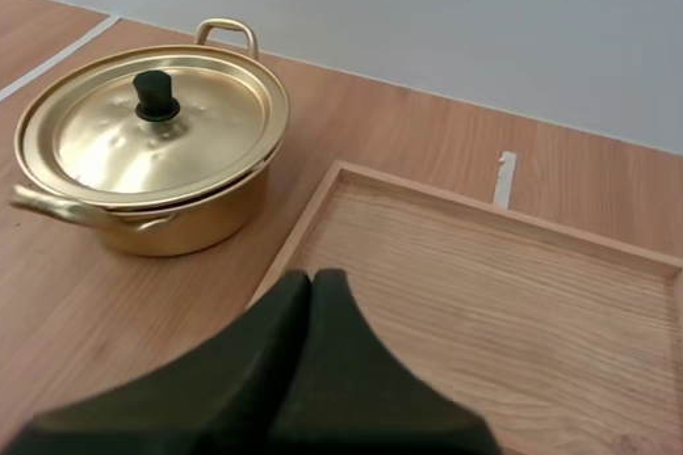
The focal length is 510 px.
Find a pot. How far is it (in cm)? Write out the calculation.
Location: (147, 151)
Edges: (12, 205), (288, 104)
Size in the image = sqrt((288 - 12)**2 + (205 - 104)**2) = 294 px
Real size ~ 17.0 cm
Distance from the camera = focal length * real size / size in the image = 510 * 17.0 / 294 = 29.5 cm
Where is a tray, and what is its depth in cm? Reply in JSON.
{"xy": [514, 307], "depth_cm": 32.4}
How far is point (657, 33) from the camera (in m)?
0.401
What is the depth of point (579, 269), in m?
0.349
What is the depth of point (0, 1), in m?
0.574
